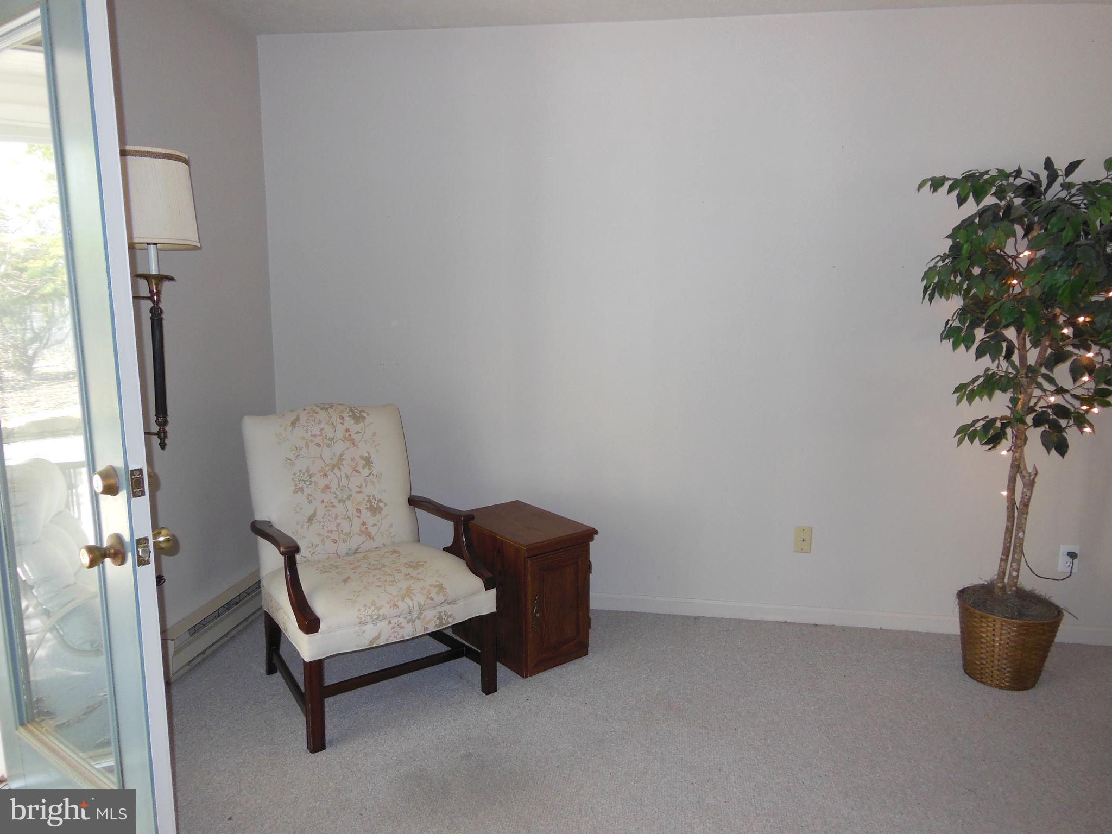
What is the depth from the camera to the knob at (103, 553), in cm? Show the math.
Edge pixels: (79, 551), (127, 551)
True size across the line of sight ≈ 9.5 cm
Size in the image = 127 - 79 = 48 px
Focal length ≈ 800 px
Distance = focal length × true size / size in the image = 800 × 9.5 / 48 = 158.3 cm
